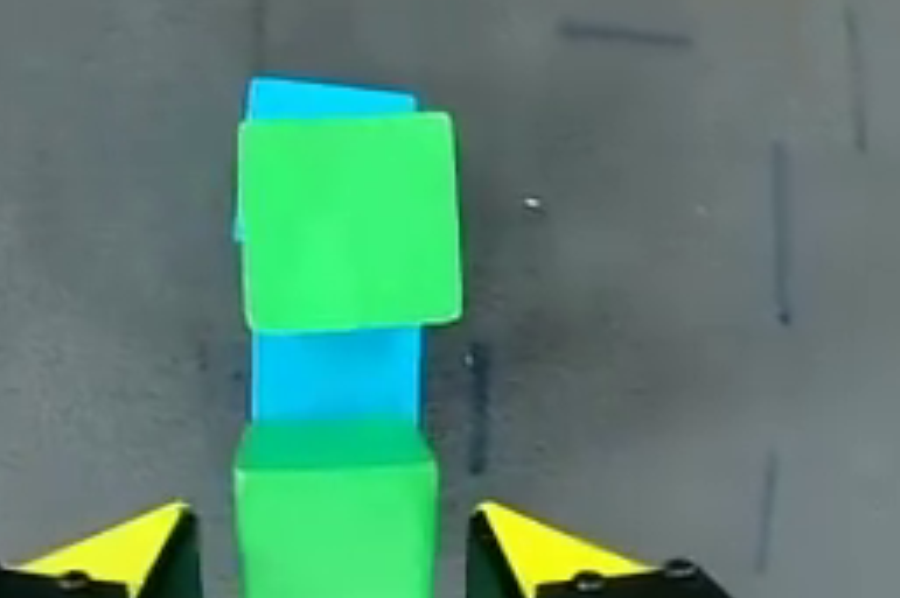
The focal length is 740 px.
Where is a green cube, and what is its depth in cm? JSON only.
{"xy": [348, 194], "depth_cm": 10.0}
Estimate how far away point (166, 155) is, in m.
0.156
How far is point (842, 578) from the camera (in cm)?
17.0
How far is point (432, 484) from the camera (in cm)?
9.8
